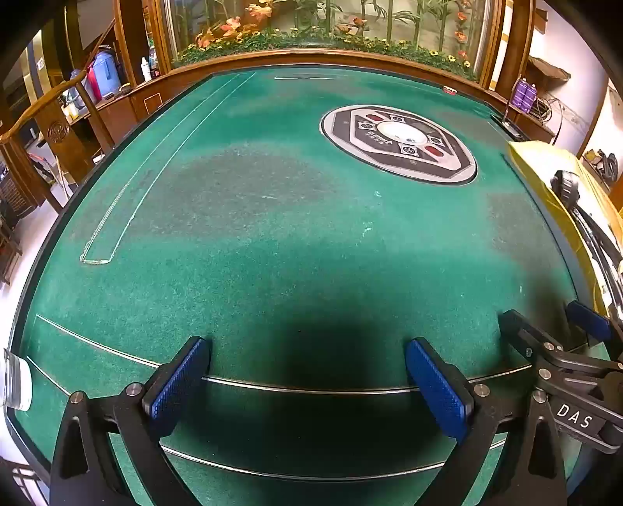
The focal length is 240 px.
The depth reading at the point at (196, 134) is 23.4 centimetres.
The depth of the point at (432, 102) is 32.8 centimetres.
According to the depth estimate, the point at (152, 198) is 17.3 centimetres from the camera.
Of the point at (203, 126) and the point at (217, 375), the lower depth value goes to the point at (217, 375).
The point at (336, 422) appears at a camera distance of 9.2 centimetres.
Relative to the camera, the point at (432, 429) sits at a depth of 8.6 centimetres.
